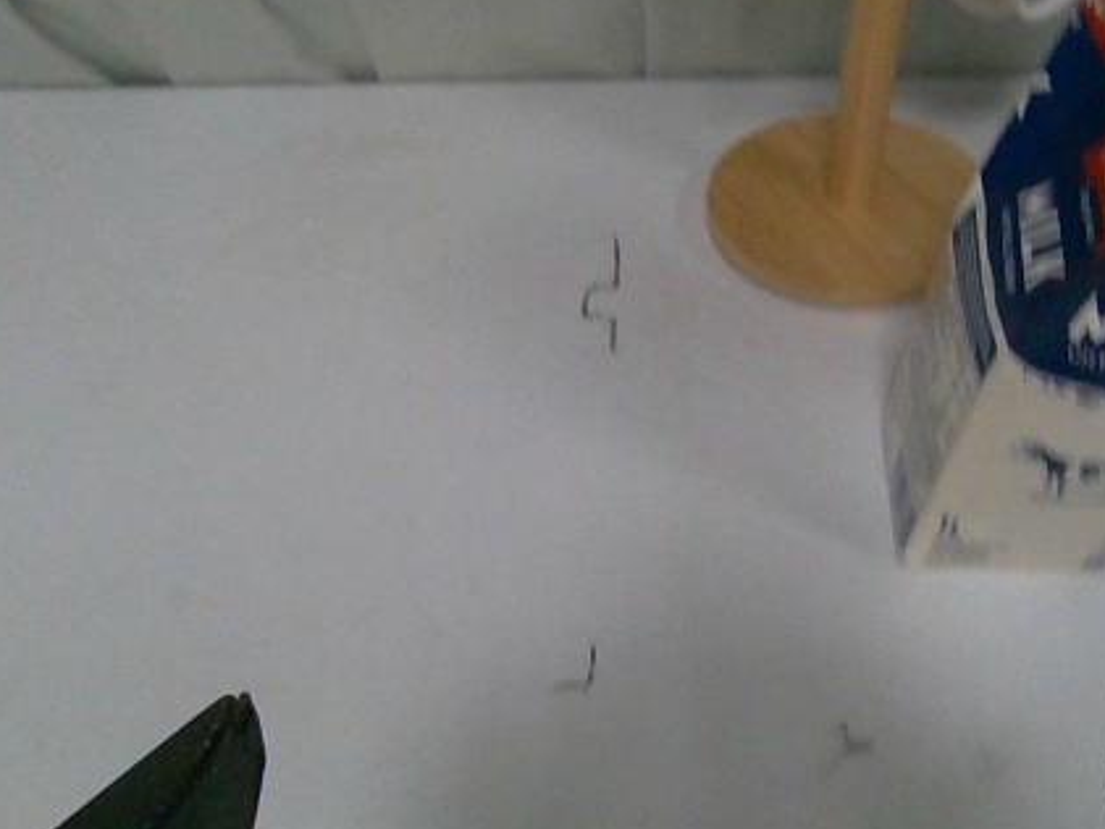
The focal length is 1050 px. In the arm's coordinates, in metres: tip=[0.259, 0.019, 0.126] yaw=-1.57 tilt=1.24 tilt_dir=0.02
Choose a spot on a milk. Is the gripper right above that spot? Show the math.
Milk: pixel (1074, 363)
Going straight down, the gripper lands: below the image
Error right in the image ≈ 0.107 m
Error up in the image ≈ 0.139 m
Image right, in the arm's axes = (cos(yaw), sin(yaw)) = (cos(-1.57), sin(-1.57)) = (0.001, -1.000)
Image up, in the arm's axes = (-sin(yaw), cos(yaw)) = (1.000, 0.001)
Move = error right * image right + error up * image up = 0.107 * (0.001, -1.000) + 0.139 * (1.000, 0.001) = (0.139, -0.107) m
Target = tip + move = (0.259, 0.019) + (0.139, -0.107) = (0.398, -0.088) m
Length of the move = sqrt(0.139^2 + (-0.107)^2) = 0.175 m
Lined up (within 0.02 m)? 0.175 >= 0.02, so no
